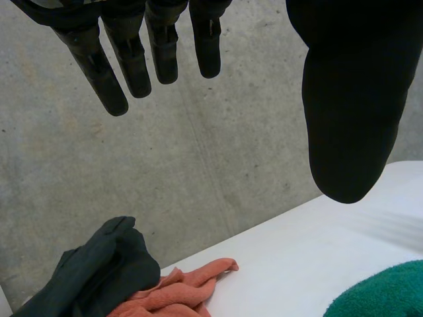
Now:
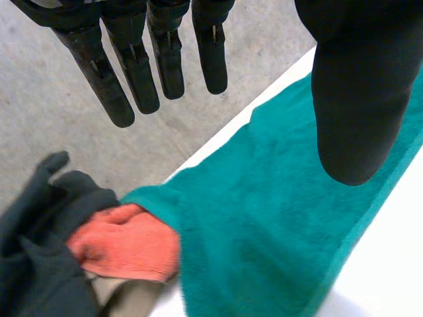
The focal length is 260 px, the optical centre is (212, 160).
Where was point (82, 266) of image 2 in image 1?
out of view
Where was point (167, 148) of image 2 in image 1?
[217, 219]
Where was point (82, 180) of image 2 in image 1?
[136, 243]
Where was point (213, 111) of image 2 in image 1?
[271, 198]
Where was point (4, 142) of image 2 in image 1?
[87, 173]
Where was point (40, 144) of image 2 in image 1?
[112, 183]
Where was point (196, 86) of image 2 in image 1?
[263, 170]
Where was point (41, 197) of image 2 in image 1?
[102, 265]
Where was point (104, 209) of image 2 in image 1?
[146, 288]
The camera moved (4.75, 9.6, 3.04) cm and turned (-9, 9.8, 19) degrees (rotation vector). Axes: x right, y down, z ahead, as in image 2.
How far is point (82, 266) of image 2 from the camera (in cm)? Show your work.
Match in image 1: out of view, so can't triangulate
Depth by eye ~ 29.2 cm
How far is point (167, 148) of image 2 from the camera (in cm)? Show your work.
Match in image 1: (217, 219)
Lens distortion: small
Corrected for the turn = (217, 219) rotated by (9, -9.8, -19) degrees = (185, 181)
Parallax in y = 181 - 148 = 33 px
Pixels from centre = 181 - 160 = 21 px
Depth = (focal length * move down - pixels from centre * move ahead) / parallax = (260 * 9.6 - 21 * 3.04) / 33 = (2496 - 63.84) / 33 = 2432.16 / 33 = 73.7 cm
